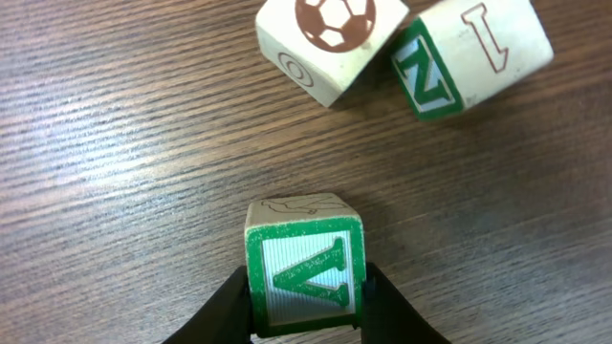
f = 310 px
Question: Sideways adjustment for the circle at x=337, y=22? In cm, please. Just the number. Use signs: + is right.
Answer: +0.9

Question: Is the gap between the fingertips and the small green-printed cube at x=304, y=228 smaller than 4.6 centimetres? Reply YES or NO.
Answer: YES

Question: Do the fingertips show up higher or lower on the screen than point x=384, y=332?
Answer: higher

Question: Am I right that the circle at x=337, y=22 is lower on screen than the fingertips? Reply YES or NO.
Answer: NO

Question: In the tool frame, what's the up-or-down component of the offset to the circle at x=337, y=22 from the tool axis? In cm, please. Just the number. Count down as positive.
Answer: -7.2

